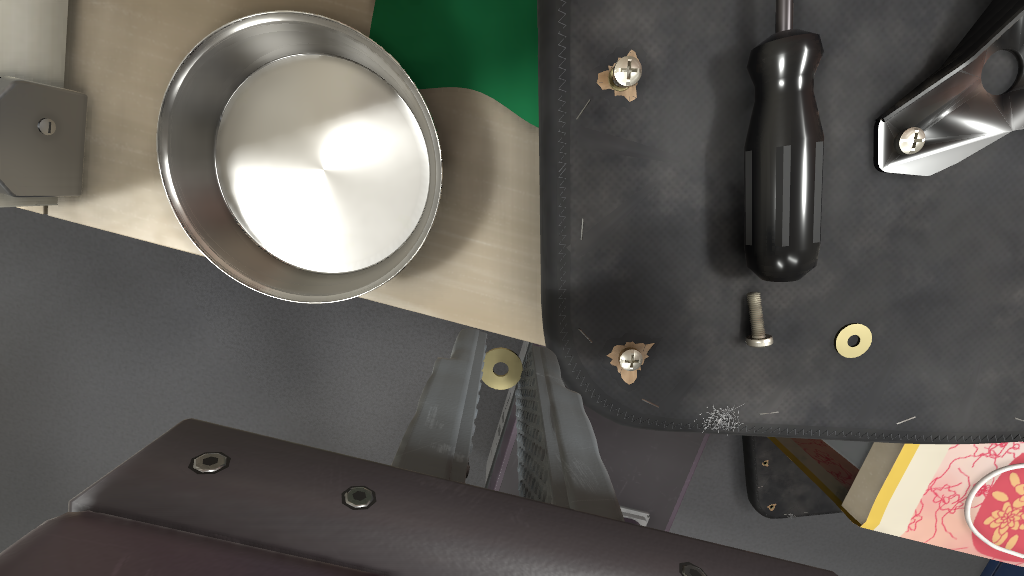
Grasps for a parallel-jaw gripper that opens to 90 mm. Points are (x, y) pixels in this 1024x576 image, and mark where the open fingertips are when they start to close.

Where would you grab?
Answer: [[728, 318], [784, 322]]

